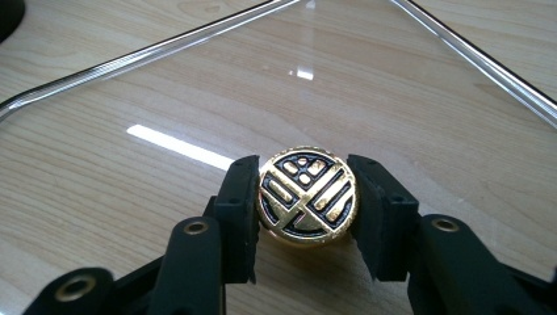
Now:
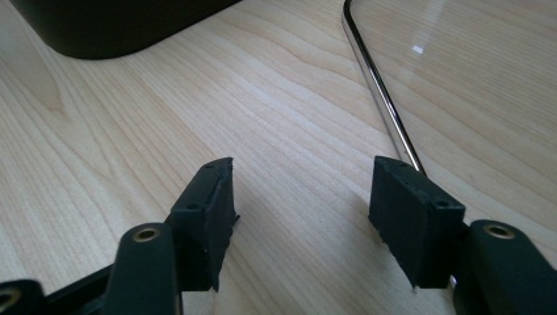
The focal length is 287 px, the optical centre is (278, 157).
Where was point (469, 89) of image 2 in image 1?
[100, 256]
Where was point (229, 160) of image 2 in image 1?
on the gripper
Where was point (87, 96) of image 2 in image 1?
out of view
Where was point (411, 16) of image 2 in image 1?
[60, 143]
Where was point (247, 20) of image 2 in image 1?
out of view
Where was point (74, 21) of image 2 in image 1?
out of view
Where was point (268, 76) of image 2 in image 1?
out of view
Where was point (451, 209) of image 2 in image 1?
on the gripper
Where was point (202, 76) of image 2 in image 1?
out of view
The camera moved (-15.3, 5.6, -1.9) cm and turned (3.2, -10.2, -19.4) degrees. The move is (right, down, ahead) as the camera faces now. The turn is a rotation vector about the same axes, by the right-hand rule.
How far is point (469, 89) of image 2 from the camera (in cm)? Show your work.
Same point in image 1: (100, 256)
Lens distortion: small
Corrected for the turn = (100, 256) rotated by (-3.2, 10.2, 19.4) degrees = (139, 212)
Parallax in x = 139 - 469 = -330 px
Pixels from centre = 139 - 278 = -139 px
Depth = (focal length * move right - pixels from centre * move ahead) / parallax = (287 * (-15.3) - (-139) * (-1.9)) / (-330) = (-4391.1 - 264.1) / (-330) = -4655.2 / (-330) = 14.1 cm
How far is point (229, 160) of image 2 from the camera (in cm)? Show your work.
Same point in image 1: it moves with the camera, so can't triangulate
Estimated depth ≈ 8.9 cm
